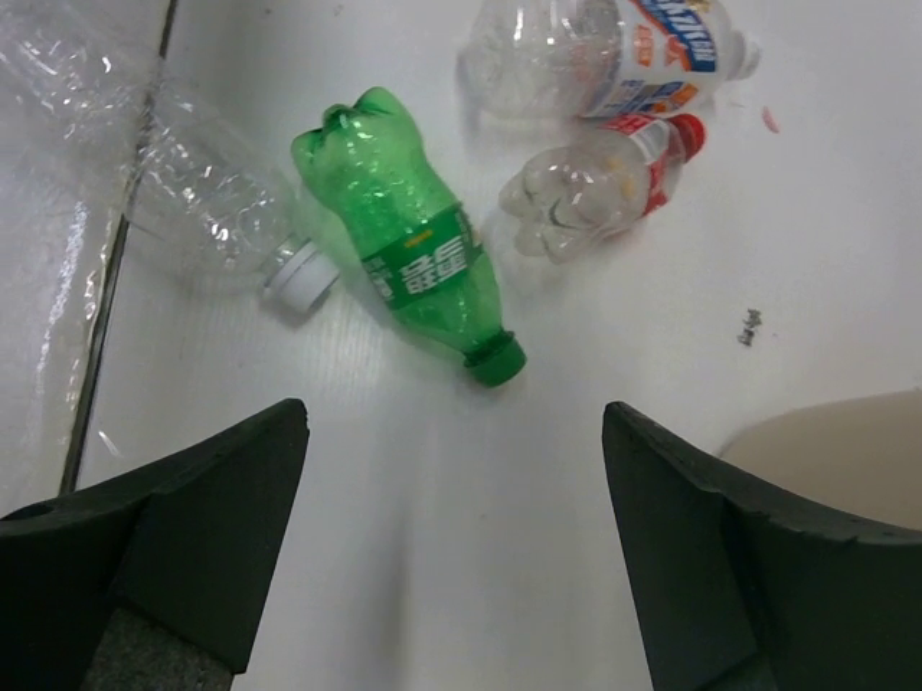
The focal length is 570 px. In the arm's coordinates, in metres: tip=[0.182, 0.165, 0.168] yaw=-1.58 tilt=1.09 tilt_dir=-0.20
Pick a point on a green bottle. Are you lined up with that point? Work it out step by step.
Green bottle: pixel (363, 164)
Spot straight below the gripper: (361, 431)
Gap right in the image ≈ -0.013 m
Gap up in the image ≈ 0.120 m
Image right, in the arm's axes = (cos(yaw), sin(yaw)) = (cos(-1.58), sin(-1.58)) = (-0.009, -1.000)
Image up, in the arm's axes = (-sin(yaw), cos(yaw)) = (1.000, -0.009)
Move = gap right × image right + gap up × image up = -0.013 × (-0.009, -1.000) + 0.120 × (1.000, -0.009) = (0.120, 0.012) m
New position = tip + move = (0.182, 0.165) + (0.120, 0.012) = (0.302, 0.177) m
Distance to move = √(0.120² + 0.012²) = 0.121 m
Lined up (within 0.02 m)? 0.121 ≥ 0.02, so no
